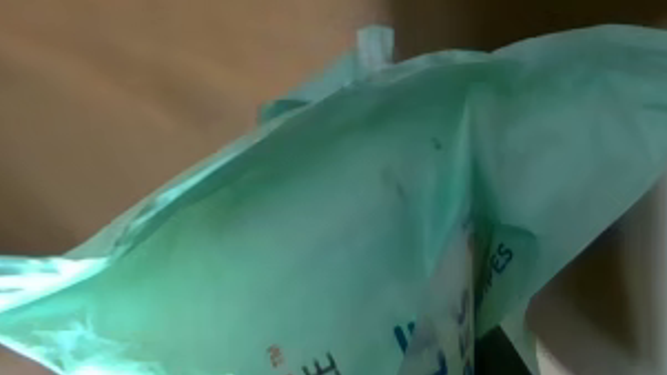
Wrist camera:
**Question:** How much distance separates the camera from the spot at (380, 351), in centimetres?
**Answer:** Around 6.5 cm.

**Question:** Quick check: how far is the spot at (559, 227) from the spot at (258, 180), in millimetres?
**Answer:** That's roughly 33 mm.

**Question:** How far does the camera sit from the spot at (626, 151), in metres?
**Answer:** About 0.078 m from the camera.

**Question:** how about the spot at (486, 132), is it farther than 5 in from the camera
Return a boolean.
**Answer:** False

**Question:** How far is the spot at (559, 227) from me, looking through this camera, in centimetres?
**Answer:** About 7.8 cm from the camera.

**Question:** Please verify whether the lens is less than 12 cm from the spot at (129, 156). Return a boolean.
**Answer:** False

